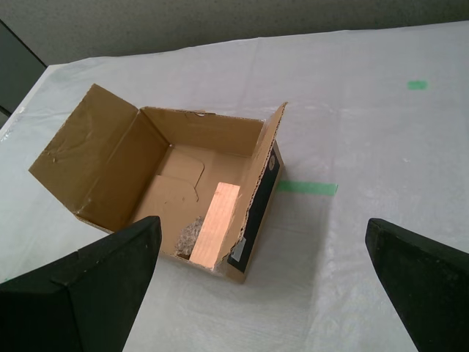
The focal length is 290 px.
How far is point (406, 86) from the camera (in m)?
0.476
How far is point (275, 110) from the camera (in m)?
0.527
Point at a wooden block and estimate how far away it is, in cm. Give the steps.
Pixel: (215, 224)
Opposite edges: (200, 265), (230, 184)
Size in the image = √((230 − 200)² + (265 − 184)²) = 86 px
Actual size ≈ 11.9 cm
Depth = focal length × actual size / size in the image = 290 × 11.9 / 86 = 40.1 cm
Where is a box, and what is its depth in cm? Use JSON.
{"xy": [121, 164], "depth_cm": 45.6}
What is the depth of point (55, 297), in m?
0.054
